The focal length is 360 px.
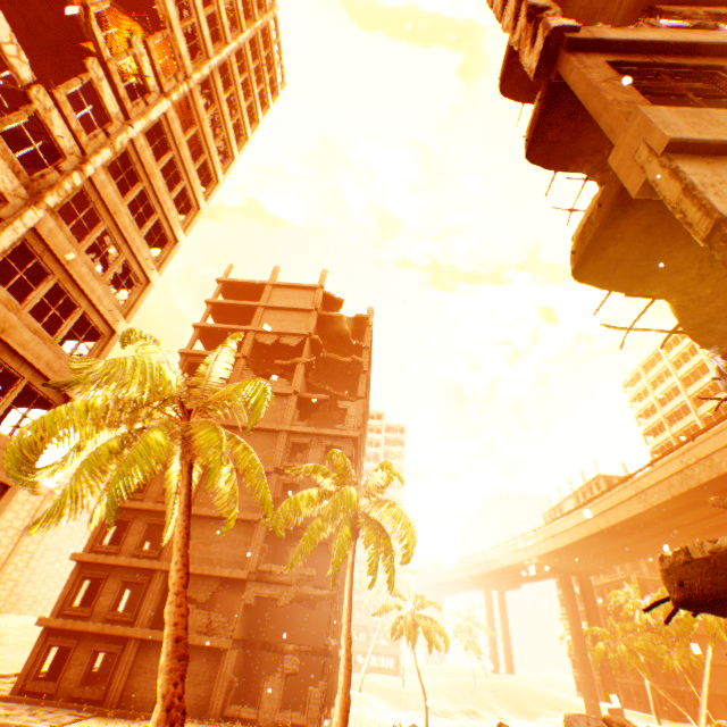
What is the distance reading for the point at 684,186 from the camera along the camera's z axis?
2.48 meters

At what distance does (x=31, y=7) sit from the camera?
44.7ft

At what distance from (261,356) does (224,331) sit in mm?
4224

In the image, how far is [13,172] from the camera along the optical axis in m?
10.1

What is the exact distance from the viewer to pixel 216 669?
18391mm

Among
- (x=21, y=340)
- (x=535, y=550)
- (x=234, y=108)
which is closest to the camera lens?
(x=21, y=340)

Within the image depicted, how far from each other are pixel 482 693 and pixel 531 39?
67765mm

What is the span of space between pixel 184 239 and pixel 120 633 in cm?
2062

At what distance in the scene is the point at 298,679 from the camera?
1010 inches

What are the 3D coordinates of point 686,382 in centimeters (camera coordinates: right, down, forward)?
(4312, 250, 4850)

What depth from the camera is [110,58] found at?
12938mm

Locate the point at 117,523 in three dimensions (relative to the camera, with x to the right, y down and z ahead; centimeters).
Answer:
(-1607, 1043, 2375)

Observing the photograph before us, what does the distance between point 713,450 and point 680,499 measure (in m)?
6.70

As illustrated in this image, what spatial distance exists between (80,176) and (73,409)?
7891 millimetres

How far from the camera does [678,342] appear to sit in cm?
5306

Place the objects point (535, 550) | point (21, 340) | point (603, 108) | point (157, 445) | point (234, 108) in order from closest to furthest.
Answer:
1. point (603, 108)
2. point (157, 445)
3. point (21, 340)
4. point (234, 108)
5. point (535, 550)

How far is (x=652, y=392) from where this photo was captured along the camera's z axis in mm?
54281

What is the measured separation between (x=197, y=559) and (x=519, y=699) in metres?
56.0

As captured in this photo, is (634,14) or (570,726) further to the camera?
(570,726)

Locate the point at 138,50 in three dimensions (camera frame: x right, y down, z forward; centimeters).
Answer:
(-883, -1225, 1423)

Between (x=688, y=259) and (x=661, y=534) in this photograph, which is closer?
(x=688, y=259)

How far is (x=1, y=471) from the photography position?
1016cm

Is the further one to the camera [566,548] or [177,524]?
[566,548]
